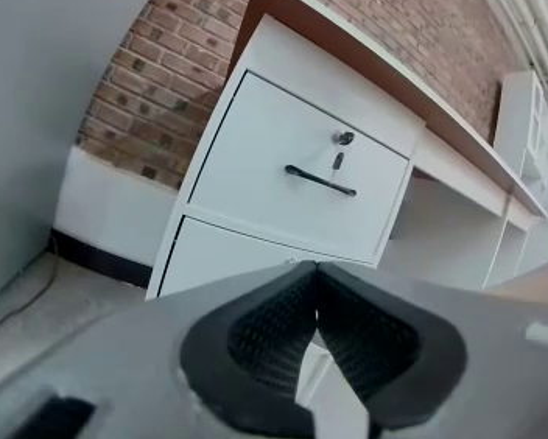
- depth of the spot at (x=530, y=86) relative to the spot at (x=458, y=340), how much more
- About 85.3cm
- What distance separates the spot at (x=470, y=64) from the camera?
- About 100.8cm
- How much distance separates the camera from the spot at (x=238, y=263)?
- About 32.4cm
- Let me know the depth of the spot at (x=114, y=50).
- About 52.6cm
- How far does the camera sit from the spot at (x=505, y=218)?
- About 53.4cm
